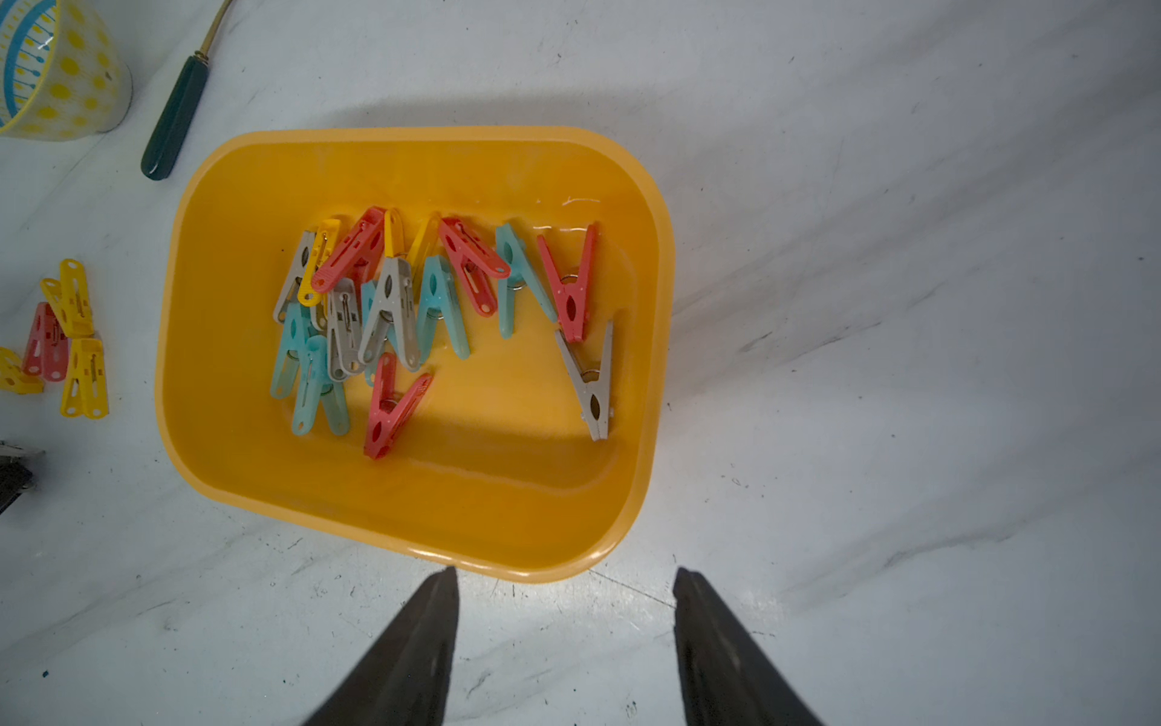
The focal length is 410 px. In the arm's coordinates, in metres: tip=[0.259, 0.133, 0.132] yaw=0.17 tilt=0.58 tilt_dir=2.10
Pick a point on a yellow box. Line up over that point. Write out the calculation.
Yellow box: pixel (493, 492)
Going straight down, the gripper lands at: (605, 523)
Offset right in the image ≈ -0.067 m
Offset up in the image ≈ -0.004 m
Image right, in the arm's axes = (cos(yaw), sin(yaw)) = (cos(0.17), sin(0.17)) = (0.986, 0.169)
Image up, in the arm's axes = (-sin(yaw), cos(yaw)) = (-0.169, 0.986)
Move = offset right * image right + offset up * image up = -0.067 * (0.986, 0.169) + (-0.004) * (-0.169, 0.986) = (-0.065, -0.015) m
New position = tip + move = (0.259, 0.133) + (-0.065, -0.015) = (0.194, 0.118) m
Length of the move = sqrt((-0.065)^2 + (-0.015)^2) = 0.067 m
Lined up before the move (within 0.02 m)? 0.067 >= 0.02, so no
